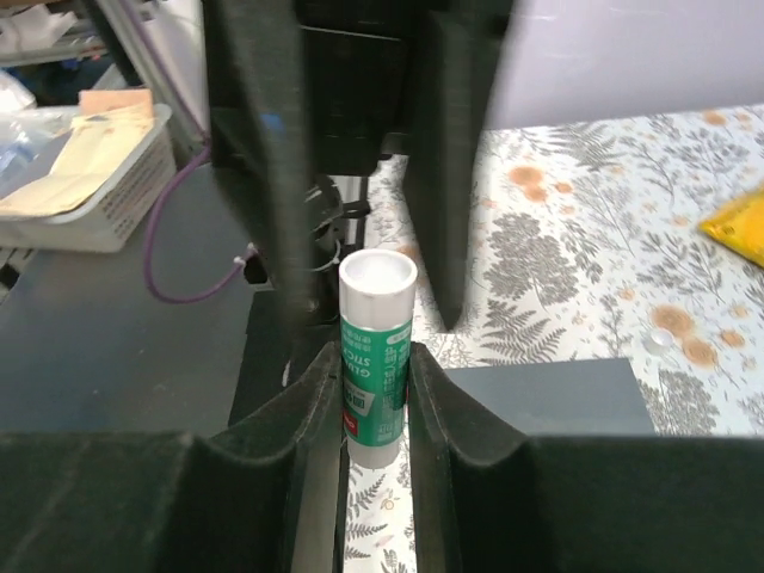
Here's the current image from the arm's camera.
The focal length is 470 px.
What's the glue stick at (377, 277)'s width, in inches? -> 0.7 inches.
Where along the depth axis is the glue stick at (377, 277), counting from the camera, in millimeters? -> 118 millimeters.
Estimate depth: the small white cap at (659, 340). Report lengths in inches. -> 18.6 inches.
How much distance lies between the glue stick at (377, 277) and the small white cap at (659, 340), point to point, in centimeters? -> 45.7 centimeters.
